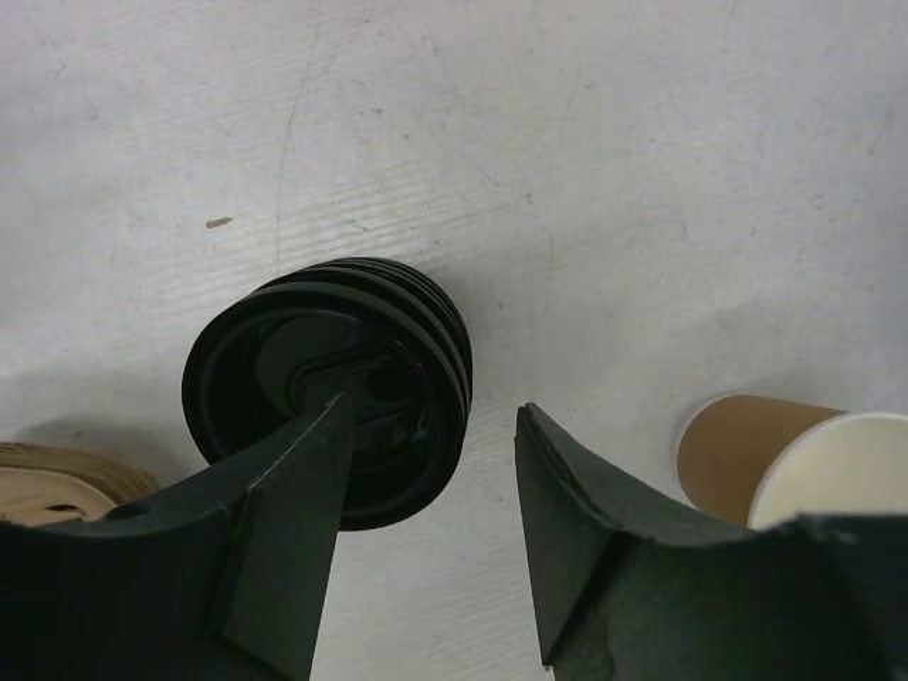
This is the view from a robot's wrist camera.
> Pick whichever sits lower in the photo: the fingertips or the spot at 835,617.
The spot at 835,617.
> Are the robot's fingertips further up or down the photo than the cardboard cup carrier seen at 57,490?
Up.
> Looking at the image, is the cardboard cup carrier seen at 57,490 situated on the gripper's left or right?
Left.
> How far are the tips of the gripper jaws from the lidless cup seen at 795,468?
Roughly 14.6 cm.
